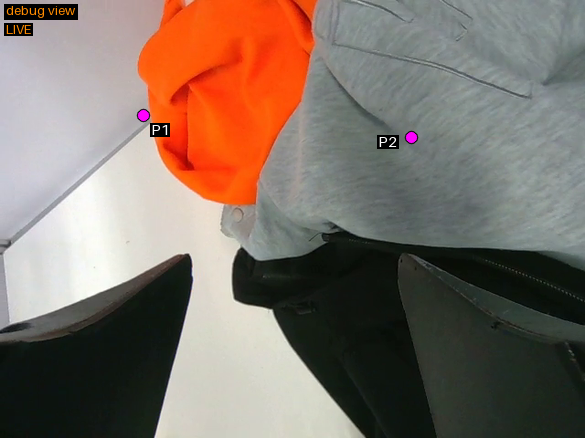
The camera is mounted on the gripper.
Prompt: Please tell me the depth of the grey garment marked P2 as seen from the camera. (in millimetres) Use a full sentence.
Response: The grey garment marked P2 lies at roughly 180 millimetres from the camera.

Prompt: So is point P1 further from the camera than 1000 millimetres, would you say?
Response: no

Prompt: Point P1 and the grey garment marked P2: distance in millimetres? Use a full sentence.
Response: The segment joining point P1 and the grey garment marked P2 has a length of 583 millimetres.

